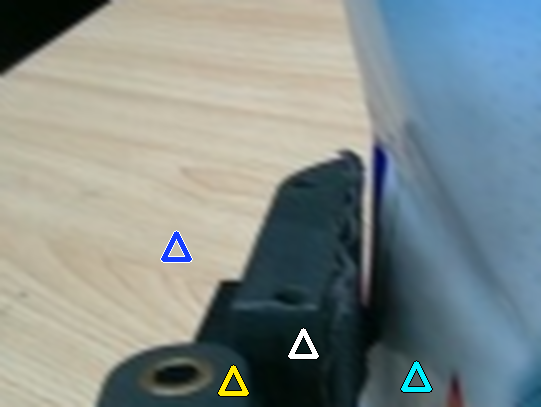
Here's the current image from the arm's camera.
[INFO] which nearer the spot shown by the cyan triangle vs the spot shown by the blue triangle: The spot shown by the cyan triangle
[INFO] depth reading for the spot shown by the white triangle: 2.9 inches
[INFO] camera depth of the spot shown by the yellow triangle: 2.7 inches
